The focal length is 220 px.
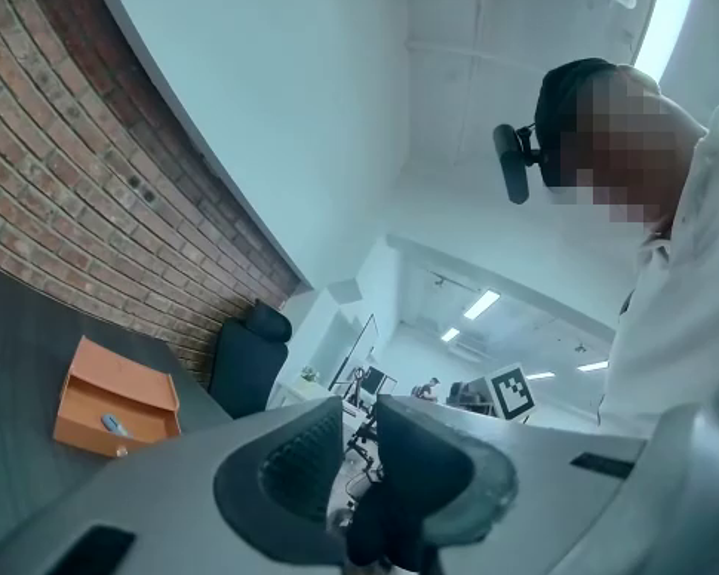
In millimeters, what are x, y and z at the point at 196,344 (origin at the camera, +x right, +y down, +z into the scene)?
(-785, 276, 920)

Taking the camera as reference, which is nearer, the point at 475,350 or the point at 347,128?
the point at 347,128

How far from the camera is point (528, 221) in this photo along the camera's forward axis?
1.632 meters

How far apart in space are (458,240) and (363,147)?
973 millimetres

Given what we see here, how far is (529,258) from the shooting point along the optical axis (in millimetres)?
1506

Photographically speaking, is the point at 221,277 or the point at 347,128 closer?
the point at 221,277

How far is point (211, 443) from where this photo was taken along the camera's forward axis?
5.9cm

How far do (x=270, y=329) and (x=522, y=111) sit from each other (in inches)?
93.10

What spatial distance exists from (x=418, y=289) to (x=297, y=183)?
12.488 ft

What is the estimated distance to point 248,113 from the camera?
23.12 inches

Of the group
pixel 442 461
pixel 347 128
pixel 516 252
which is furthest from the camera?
pixel 516 252

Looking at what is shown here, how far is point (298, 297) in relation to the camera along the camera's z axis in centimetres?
150.1

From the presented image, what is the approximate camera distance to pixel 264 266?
46.14 inches

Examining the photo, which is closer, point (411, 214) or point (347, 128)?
point (347, 128)

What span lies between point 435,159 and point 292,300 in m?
1.891

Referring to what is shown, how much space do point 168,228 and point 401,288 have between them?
4.223m

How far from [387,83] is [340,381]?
275.3 centimetres

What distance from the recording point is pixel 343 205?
1.400 m

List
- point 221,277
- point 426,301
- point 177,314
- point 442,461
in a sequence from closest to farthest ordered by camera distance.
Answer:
point 442,461 < point 177,314 < point 221,277 < point 426,301

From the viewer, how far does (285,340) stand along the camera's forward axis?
1290 millimetres

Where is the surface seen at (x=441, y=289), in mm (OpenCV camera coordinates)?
(1513, 40, 4035)

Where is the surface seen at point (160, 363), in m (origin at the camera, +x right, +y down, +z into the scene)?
(-0.681, 0.263, 0.593)

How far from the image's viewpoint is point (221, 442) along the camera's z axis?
2.42 inches
